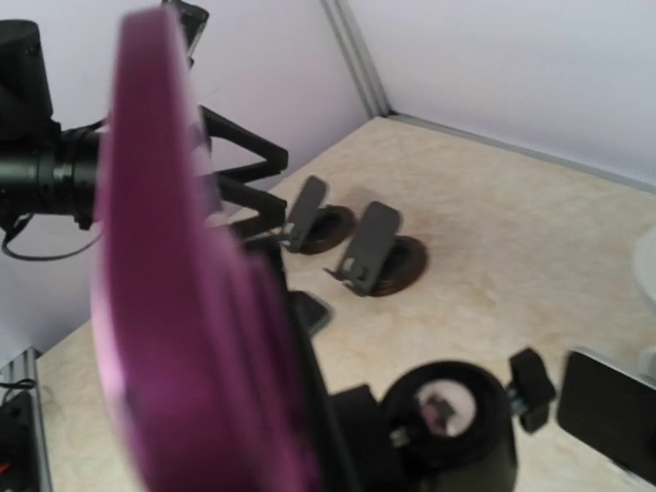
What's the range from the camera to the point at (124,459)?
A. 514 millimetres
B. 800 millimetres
A
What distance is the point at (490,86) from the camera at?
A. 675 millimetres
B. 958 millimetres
A
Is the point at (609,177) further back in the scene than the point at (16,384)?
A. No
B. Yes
A
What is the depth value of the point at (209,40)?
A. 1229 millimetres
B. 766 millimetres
B
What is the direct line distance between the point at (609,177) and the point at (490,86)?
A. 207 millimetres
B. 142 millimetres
A
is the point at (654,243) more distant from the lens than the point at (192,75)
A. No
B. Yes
A
